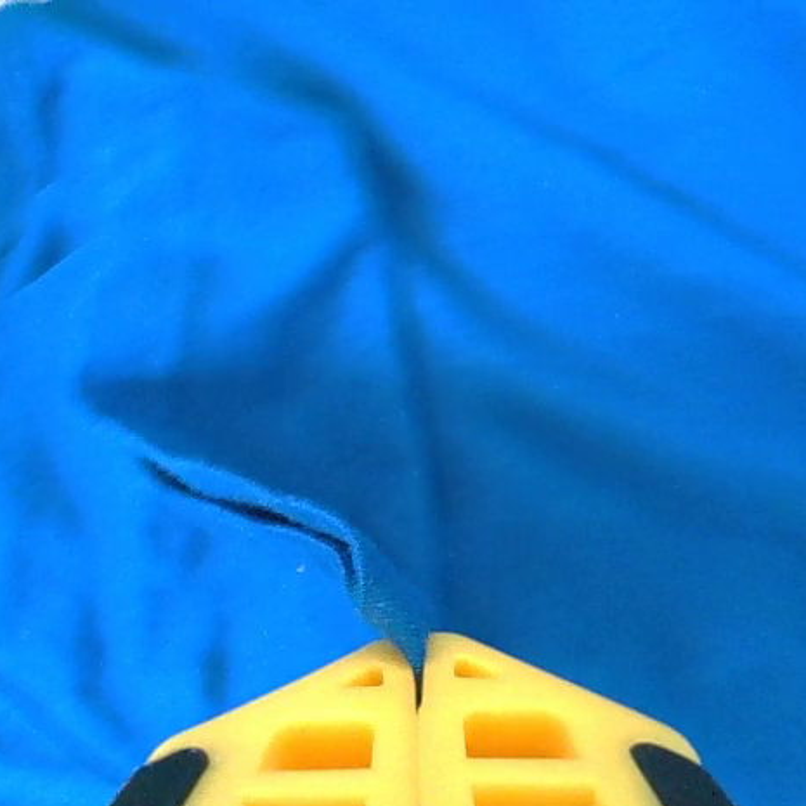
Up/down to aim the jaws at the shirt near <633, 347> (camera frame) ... up
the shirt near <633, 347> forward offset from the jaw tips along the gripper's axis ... 2.3 inches
